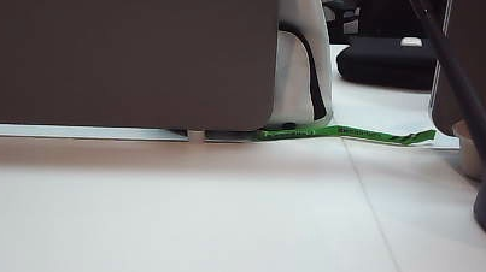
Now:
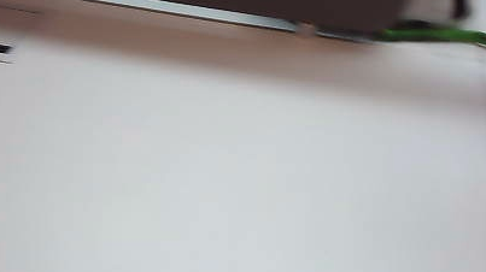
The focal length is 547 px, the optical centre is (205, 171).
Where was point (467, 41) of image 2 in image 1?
[330, 135]
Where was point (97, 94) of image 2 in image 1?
[4, 195]
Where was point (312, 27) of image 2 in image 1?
[201, 133]
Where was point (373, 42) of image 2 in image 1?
[254, 142]
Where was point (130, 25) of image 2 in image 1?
[37, 148]
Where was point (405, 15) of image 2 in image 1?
[277, 116]
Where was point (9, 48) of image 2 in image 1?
out of view
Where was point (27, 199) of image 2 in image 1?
out of view
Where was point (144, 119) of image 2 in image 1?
[51, 208]
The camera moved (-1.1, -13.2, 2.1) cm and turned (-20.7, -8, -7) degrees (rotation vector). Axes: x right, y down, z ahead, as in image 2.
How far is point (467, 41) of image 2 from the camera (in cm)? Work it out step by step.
In image 1: (330, 135)
Lens distortion: small
With the camera's turn undone = (330, 135) rotated by (20.7, 8, 7) degrees = (447, -61)
Parallax in y = -61 - 41 = -102 px
Pixels from centre = -61 - 171 = -232 px
Depth = (focal length * move down - pixels from centre * move ahead) / parallax = (547 * (-13.2) - (-232) * 2.1) / (-102) = (-7220.4 - (-487.2)) / (-102) = -6733.2 / (-102) = 66.0 cm
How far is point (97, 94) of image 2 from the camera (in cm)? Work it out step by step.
In image 1: (4, 195)
Lens distortion: small
With the camera's turn undone = (4, 195) rotated by (20.7, 8, 7) degrees = (89, -26)
Parallax in y = -26 - 94 = -120 px
Pixels from centre = -26 - 171 = -197 px
Depth = (focal length * move down - pixels from centre * move ahead) / parallax = (547 * (-13.2) - (-197) * 2.1) / (-120) = (-7220.4 - (-413.7)) / (-120) = -6806.7 / (-120) = 56.7 cm
